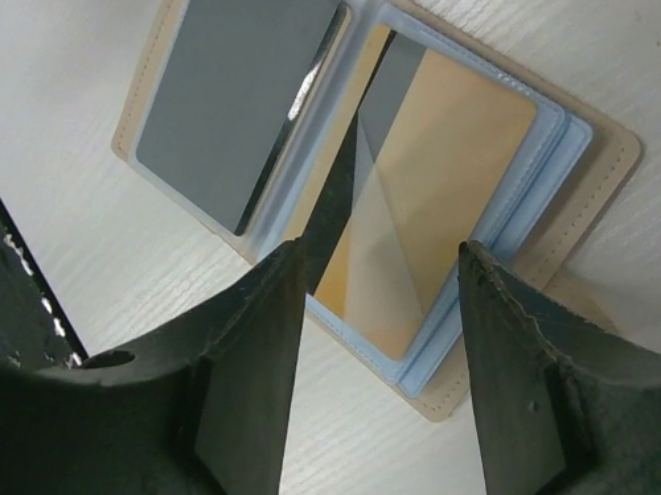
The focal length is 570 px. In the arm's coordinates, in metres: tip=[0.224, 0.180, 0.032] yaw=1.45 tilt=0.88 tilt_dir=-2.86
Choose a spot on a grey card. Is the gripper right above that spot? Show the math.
Grey card: pixel (262, 20)
Where the gripper would land: (407, 239)
Offset right in the picture ~ -0.051 m
Offset up in the picture ~ 0.067 m
Picture right, in the arm's axes = (cos(yaw), sin(yaw)) = (cos(1.45), sin(1.45)) = (0.121, 0.993)
Picture up, in the arm's axes = (-sin(yaw), cos(yaw)) = (-0.993, 0.121)
Move = offset right * picture right + offset up * picture up = -0.051 * (0.121, 0.993) + 0.067 * (-0.993, 0.121) = (-0.073, -0.043) m
New position = tip + move = (0.224, 0.180) + (-0.073, -0.043) = (0.151, 0.137) m
Distance to move = sqrt((-0.073)**2 + (-0.043)**2) = 0.085 m
Lined up (within 0.02 m)? 0.085 >= 0.02, so no
